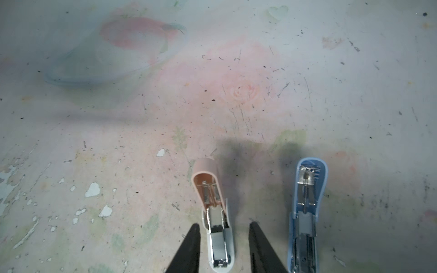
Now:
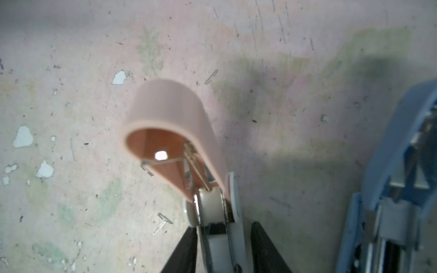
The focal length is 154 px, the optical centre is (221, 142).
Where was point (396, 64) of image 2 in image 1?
[301, 146]
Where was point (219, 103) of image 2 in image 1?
[218, 166]
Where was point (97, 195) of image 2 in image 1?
[141, 226]
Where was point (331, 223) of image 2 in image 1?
[282, 231]
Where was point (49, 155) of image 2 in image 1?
[111, 200]
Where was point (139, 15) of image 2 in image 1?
[174, 120]
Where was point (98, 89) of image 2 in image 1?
[147, 159]
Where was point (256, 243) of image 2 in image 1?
on the gripper
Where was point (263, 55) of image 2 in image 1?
[239, 141]
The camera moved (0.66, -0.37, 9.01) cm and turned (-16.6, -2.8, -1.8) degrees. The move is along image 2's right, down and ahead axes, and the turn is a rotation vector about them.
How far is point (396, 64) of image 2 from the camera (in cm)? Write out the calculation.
Match in image 1: (301, 146)
Lens distortion: small
Without the rotation = (301, 146) rotated by (16.6, 2.8, 1.8) degrees = (314, 103)
Parallax in x = 314 - 396 = -82 px
Pixels from centre = 314 - 221 = 93 px
Depth = (focal length * move right - pixels from centre * move ahead) / parallax = (154 * 0.66 - 93 * 9.01) / (-82) = (101.64 - 837.93) / (-82) = -736.29 / (-82) = 9.0 cm
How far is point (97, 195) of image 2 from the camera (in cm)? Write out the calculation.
Match in image 1: (141, 226)
Lens distortion: small, but non-square pixels can throw off triangulation
Depth ~ 11.7 cm
